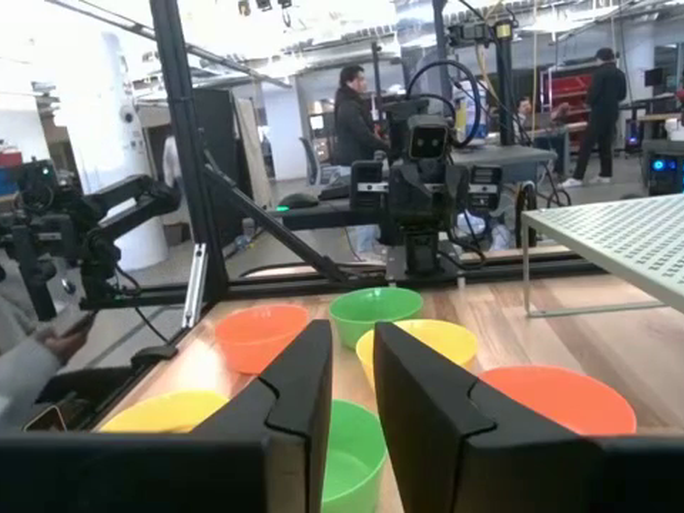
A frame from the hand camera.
real distance the surface at <540, 381> to the surface at <181, 371>	41.1 cm
the surface at <671, 178> camera distance	379.8 cm
the surface at <411, 489> / the surface at <671, 178> distance	457.5 cm
closer one (the surface at <411, 489>, the surface at <586, 177>)	The surface at <411, 489>
the surface at <540, 381>-the surface at <441, 456> closer to camera	The surface at <441, 456>
the surface at <308, 99> distance from viewpoint	426.7 cm
the surface at <441, 456> to the surface at <586, 177> straight line	452.0 cm
